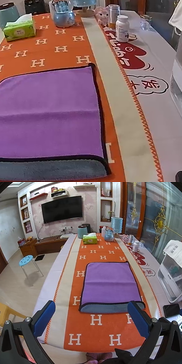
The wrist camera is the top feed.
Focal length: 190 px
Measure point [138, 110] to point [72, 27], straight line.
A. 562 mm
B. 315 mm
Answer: A
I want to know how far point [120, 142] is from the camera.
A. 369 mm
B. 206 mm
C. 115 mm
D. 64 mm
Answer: A
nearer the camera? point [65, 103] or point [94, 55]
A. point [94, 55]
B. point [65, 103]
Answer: B
